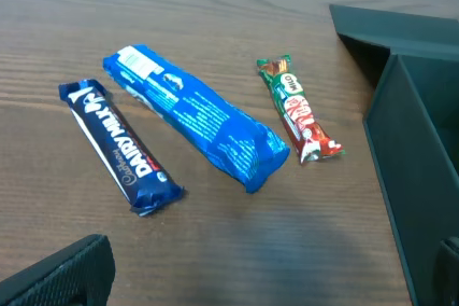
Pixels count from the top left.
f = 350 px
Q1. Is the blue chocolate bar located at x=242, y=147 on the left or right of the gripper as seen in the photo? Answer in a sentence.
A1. In this image, the blue chocolate bar located at x=242, y=147 sits on the gripper's left.

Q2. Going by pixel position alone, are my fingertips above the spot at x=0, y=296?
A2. Yes.

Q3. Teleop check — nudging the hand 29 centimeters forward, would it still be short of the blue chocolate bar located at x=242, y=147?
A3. no

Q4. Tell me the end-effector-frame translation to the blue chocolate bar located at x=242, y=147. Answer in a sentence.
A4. The gripper should go 2.0 centimeters left, 5.1 centimeters down and 15.4 centimeters forward.

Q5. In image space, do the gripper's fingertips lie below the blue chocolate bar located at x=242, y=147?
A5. Yes.

